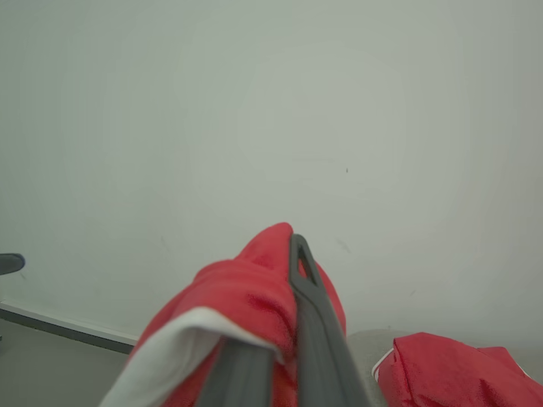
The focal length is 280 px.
<question>From where the camera is, is the spot at <520, 343> the more distant one compared to the spot at <25, 362>? (yes/no)</question>
<answer>no</answer>
<question>How far is the spot at <419, 362> from where the picture was taken?</question>
<answer>About 28.6 cm from the camera.</answer>
<question>Tell me the distance from the viewpoint to the spot at <482, 111>.</question>
<answer>The depth is 46.6 cm.</answer>
<question>Looking at this photo, what's the depth of the spot at <276, 22>?</question>
<answer>About 52.3 cm.</answer>
<question>In this picture, how far from the camera is the spot at <2, 116>?</question>
<answer>About 71.7 cm.</answer>
<question>Is the gap between the camera and the spot at <510, 35> smaller than 100 cm? (yes/no)</question>
<answer>yes</answer>
